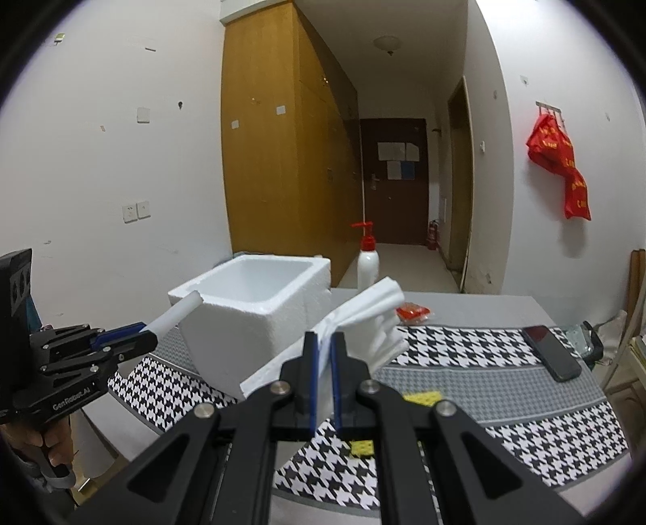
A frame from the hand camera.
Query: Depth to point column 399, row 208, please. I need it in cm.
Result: That's 346.7 cm.
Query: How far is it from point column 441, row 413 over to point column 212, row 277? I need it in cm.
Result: About 33.4 cm.
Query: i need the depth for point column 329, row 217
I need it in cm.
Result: Depth: 200.6 cm.
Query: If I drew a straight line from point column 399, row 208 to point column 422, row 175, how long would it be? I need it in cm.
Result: It comes to 62.0 cm.
